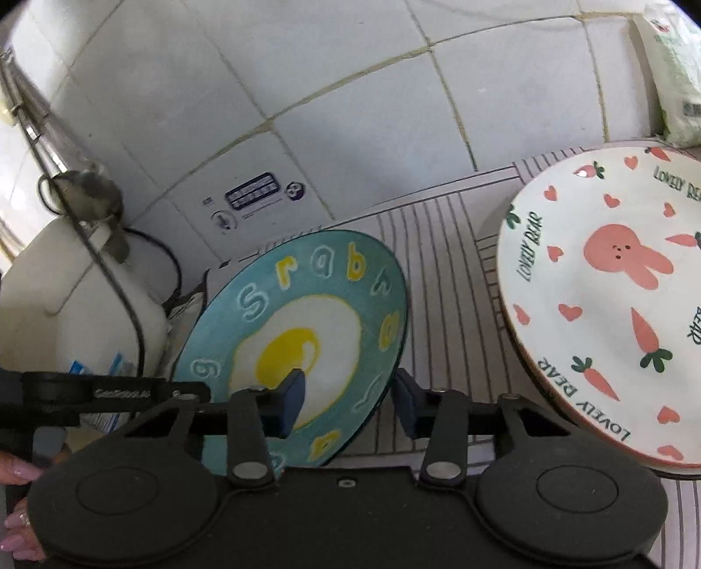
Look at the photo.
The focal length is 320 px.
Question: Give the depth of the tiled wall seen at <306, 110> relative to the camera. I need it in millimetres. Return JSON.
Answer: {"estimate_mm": 250}

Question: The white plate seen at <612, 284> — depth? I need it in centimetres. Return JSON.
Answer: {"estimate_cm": 12.4}

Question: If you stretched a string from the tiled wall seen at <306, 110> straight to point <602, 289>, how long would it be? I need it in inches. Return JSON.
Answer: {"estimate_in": 10.3}

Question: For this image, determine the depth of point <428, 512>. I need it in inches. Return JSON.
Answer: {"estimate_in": 1.8}

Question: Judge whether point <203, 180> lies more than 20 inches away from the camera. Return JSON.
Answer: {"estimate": false}

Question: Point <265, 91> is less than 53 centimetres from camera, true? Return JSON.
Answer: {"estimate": true}

